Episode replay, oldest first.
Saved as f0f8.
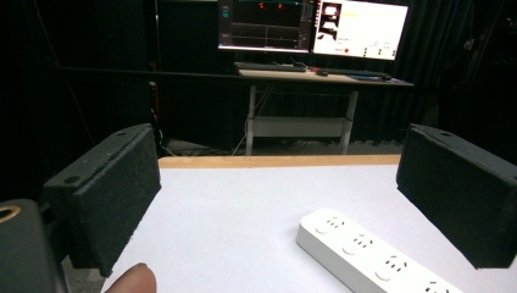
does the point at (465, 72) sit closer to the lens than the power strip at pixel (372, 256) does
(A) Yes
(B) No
(B)

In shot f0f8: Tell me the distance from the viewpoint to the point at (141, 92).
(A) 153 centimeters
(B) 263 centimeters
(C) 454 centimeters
(A)

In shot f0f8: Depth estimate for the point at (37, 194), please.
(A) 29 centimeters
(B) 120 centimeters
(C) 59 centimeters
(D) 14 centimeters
(B)

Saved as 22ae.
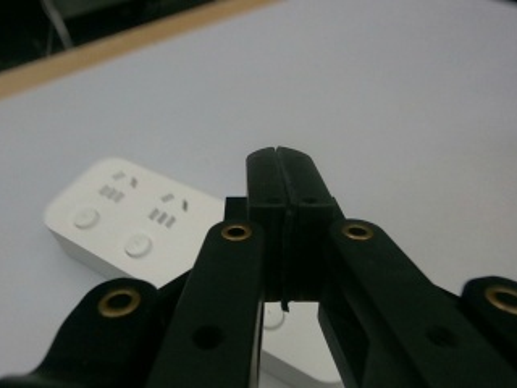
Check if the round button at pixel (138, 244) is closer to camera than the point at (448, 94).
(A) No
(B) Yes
(B)

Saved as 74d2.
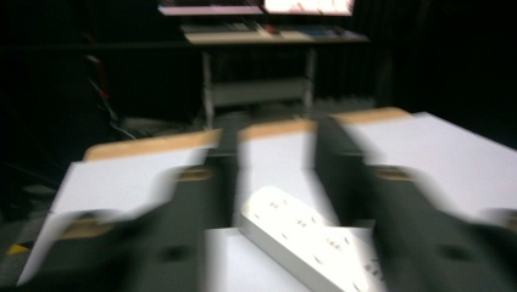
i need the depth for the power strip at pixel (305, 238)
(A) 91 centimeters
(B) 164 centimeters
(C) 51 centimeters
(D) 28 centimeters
(D)

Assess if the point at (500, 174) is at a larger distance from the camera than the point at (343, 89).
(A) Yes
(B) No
(B)

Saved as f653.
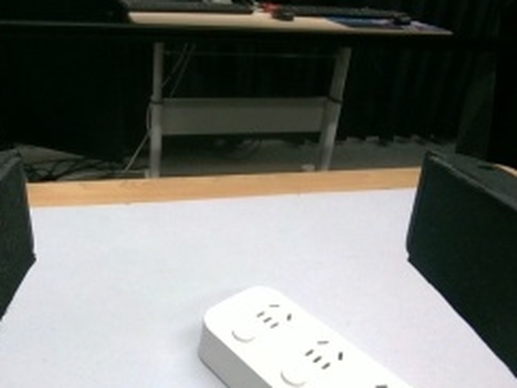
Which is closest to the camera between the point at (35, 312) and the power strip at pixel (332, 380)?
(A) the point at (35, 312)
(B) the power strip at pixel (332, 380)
(B)

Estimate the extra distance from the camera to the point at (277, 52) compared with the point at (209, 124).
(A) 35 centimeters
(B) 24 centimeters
(A)

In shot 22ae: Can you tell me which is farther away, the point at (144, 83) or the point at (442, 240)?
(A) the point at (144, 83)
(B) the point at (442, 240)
(A)

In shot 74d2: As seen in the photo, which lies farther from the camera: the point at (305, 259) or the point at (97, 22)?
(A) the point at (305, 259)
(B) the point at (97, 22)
(B)

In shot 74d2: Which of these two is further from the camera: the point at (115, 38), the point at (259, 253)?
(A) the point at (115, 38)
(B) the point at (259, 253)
(A)

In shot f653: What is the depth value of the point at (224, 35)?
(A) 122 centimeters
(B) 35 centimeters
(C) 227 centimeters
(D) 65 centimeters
(A)

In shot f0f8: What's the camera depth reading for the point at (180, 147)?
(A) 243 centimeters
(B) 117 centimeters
(A)

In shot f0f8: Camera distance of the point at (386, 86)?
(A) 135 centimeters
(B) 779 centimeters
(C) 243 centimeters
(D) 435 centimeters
(A)

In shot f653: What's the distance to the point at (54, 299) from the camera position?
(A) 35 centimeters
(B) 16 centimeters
(A)

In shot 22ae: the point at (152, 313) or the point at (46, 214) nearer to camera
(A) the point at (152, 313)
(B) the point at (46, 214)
(A)

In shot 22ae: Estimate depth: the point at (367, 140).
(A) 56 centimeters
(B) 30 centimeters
(B)

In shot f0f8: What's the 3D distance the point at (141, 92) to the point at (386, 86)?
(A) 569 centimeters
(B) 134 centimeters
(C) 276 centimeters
(B)

